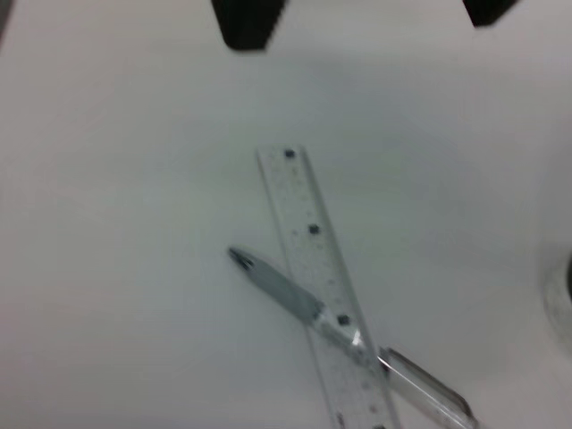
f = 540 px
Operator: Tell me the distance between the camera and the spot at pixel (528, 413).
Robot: 249 mm.
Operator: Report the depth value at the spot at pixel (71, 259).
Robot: 264 mm.
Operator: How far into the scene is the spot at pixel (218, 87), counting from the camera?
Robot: 317 mm.
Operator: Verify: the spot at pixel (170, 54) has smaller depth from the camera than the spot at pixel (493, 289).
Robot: No.
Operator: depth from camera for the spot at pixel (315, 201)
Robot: 289 mm.
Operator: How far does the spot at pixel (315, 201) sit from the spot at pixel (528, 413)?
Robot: 142 mm.
